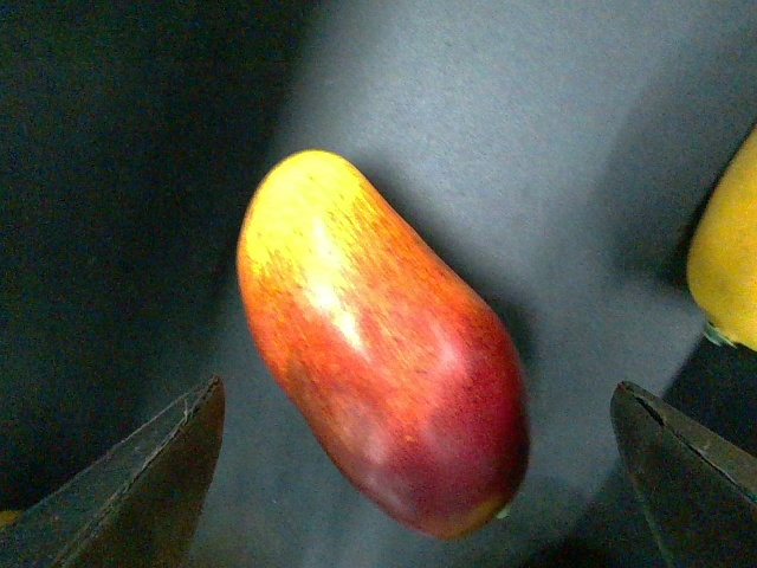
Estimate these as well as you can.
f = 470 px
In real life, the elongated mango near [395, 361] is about 10.4 cm long.
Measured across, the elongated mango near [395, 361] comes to 5.6 cm.
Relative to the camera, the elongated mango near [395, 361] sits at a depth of 11.3 cm.
